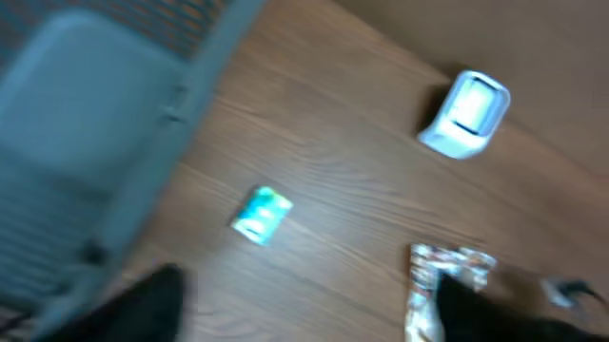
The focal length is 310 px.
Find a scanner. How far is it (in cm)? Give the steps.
Position in the image: (466, 113)
Edge pixels: (444, 101), (493, 134)
Size in the image = sqrt((493 - 444)^2 + (134 - 101)^2) = 59 px
Physical size ≈ 10.2 cm
Distance from the camera = focal length * physical size / size in the image = 310 * 10.2 / 59 = 53.6 cm
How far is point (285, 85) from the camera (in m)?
0.50
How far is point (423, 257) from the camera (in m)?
0.53
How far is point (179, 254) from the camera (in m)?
0.43
